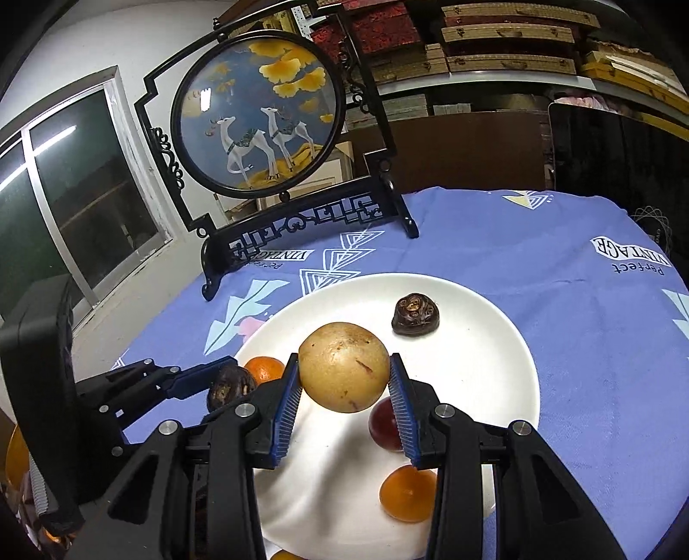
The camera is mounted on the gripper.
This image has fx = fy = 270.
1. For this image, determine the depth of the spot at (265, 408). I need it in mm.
The spot at (265, 408) sits about 81 millimetres away.
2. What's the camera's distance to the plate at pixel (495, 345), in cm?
Depth: 18.3 centimetres.
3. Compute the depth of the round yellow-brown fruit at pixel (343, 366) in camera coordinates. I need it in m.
About 0.104 metres.
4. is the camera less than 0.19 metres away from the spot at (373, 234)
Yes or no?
no
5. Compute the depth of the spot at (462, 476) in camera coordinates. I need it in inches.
That's 1.9 inches.
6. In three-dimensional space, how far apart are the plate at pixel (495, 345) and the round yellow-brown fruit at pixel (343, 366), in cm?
Around 14.3 centimetres, point to point.
